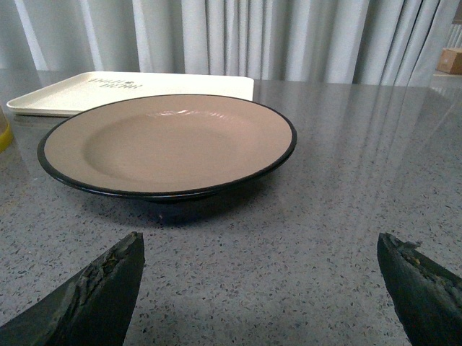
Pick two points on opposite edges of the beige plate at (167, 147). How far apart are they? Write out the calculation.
Actual size ≈ 20.1 cm
Edges: (39, 147), (294, 147)
Size in the image = 294 − 39 = 255 px
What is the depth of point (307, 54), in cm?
65.7
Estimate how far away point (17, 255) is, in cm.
19.4
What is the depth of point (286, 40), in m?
0.67
